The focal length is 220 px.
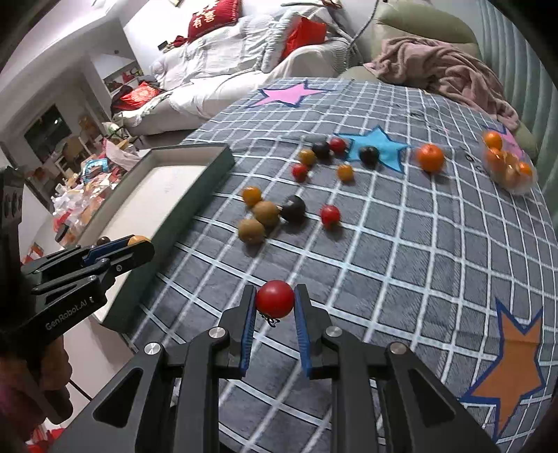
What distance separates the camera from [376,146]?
25.6cm

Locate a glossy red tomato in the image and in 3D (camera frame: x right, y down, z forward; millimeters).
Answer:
(275,298), at (1, 31, 108)

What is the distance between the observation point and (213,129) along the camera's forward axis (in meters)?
0.417

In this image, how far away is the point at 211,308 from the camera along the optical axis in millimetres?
184

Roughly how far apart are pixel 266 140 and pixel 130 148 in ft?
2.517

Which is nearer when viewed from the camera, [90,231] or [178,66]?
[90,231]

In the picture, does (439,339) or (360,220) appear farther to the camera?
(360,220)

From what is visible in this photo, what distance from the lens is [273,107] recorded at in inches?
16.60

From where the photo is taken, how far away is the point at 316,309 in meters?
0.093

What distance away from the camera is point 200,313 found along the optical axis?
0.183 metres

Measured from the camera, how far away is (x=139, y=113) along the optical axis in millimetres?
1696

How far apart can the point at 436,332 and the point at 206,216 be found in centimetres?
27.0

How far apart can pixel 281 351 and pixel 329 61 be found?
107.7 cm

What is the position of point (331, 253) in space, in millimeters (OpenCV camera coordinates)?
(52, 14, 189)

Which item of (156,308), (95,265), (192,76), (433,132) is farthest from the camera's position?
(192,76)

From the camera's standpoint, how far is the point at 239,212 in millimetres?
244

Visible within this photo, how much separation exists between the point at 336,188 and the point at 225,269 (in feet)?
0.492

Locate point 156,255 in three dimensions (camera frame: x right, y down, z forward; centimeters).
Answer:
(-13.3, 2.0, 21.5)
